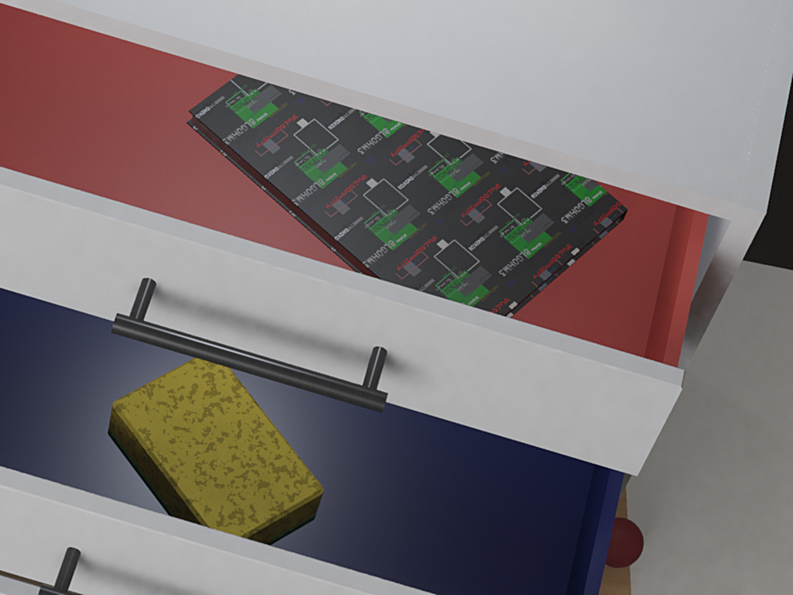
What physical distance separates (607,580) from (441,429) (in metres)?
0.412

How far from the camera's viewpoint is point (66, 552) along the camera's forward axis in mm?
1429

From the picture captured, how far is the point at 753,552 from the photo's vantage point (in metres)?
1.973

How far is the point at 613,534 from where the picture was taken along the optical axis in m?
1.919

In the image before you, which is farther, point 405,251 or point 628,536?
point 628,536

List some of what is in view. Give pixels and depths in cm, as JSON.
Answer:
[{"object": "ball", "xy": [624, 544], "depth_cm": 191.7}, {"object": "sponge", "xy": [214, 454], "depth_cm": 149.2}]

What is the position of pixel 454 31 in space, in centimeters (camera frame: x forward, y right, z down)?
(144.5, 3.1, -14.3)

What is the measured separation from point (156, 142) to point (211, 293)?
0.145m

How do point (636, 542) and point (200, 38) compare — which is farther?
point (636, 542)

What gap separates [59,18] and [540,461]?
388 millimetres

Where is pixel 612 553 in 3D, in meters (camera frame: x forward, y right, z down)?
(1.919, 0.154, 0.183)

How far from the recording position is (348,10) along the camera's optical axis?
1.440 m

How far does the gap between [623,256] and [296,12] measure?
0.784ft

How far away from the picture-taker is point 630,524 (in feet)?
6.320

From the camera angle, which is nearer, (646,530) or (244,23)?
(244,23)

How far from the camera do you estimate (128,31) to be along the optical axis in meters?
1.415

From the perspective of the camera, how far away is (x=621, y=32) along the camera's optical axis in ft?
4.807

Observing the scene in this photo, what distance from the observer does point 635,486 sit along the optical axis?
198.6cm
